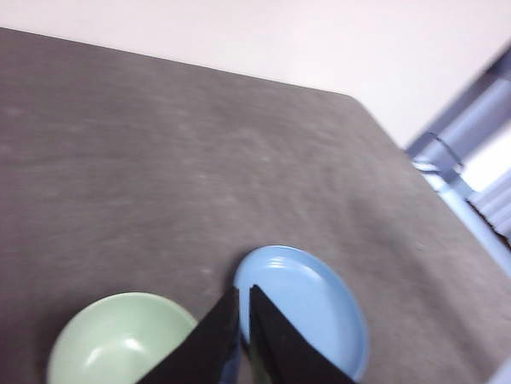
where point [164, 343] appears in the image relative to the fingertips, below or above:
below
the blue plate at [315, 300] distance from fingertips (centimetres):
44.6
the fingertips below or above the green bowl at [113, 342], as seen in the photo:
above
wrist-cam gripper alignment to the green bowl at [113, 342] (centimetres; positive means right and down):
(-12.9, 18.7)
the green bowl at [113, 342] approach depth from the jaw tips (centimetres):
20.1
